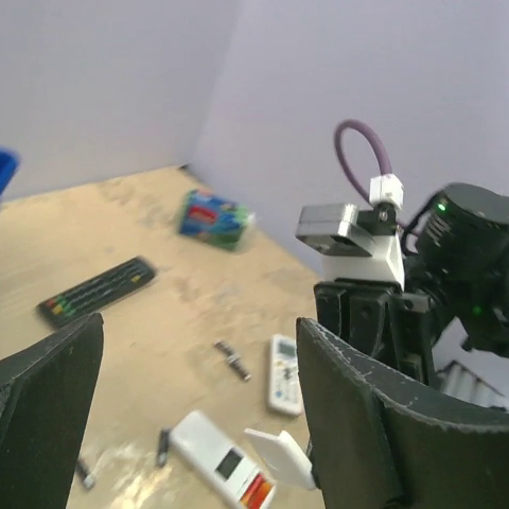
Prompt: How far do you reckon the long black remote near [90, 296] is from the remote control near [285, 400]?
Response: About 30.7 cm.

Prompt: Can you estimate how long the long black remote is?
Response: About 18.1 cm.

